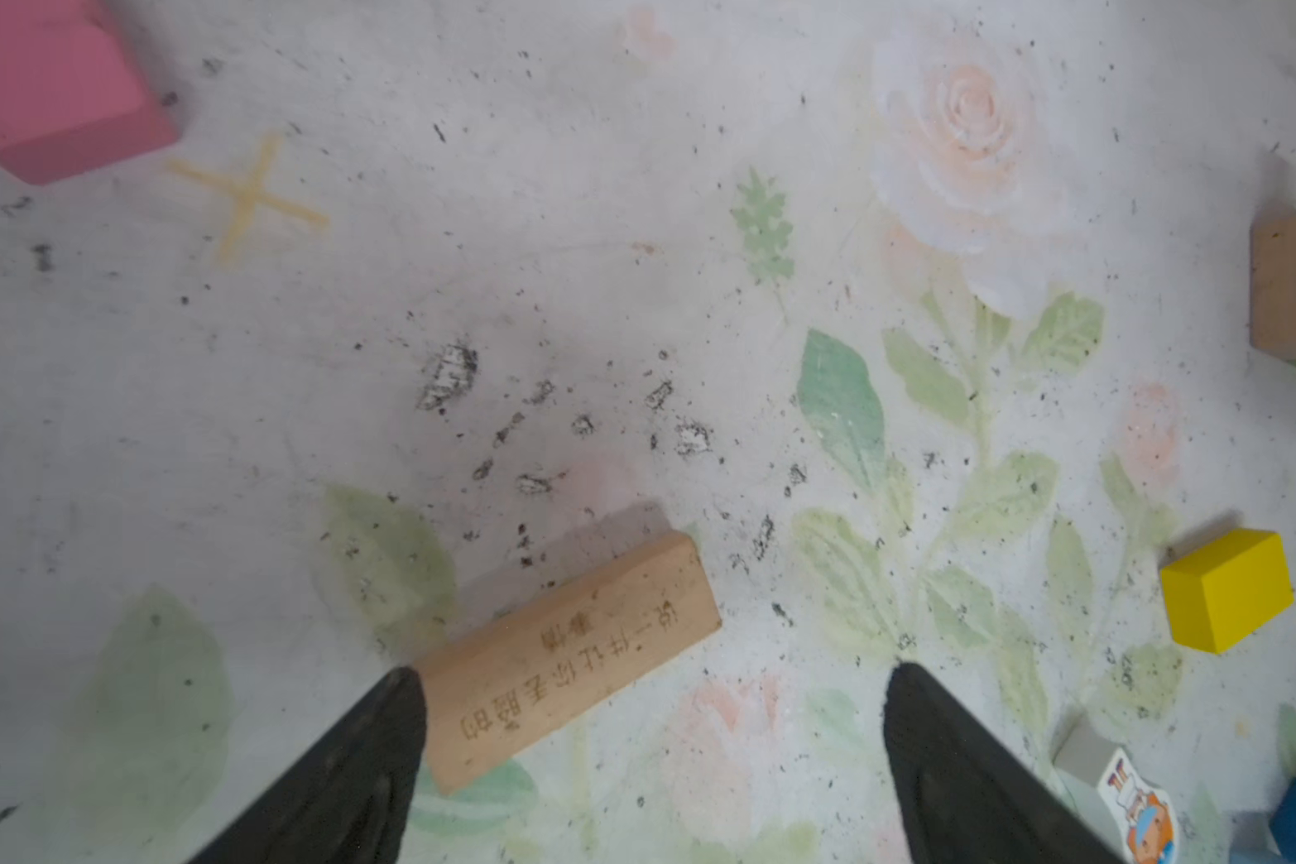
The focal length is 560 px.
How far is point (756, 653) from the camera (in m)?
0.167
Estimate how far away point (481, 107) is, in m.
0.153
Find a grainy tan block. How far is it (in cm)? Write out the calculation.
Position in the image: (543, 662)
Endpoints: (528, 605), (591, 707)
Size in the image = sqrt((591 - 528)^2 + (707 - 605)^2) = 120 px
Physical size: about 2.8 cm
Distance from the camera = focal length * physical size / size in the image = 560 * 2.8 / 120 = 13.1 cm
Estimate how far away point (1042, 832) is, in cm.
6.1
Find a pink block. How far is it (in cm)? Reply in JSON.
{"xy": [19, 73], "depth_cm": 10.8}
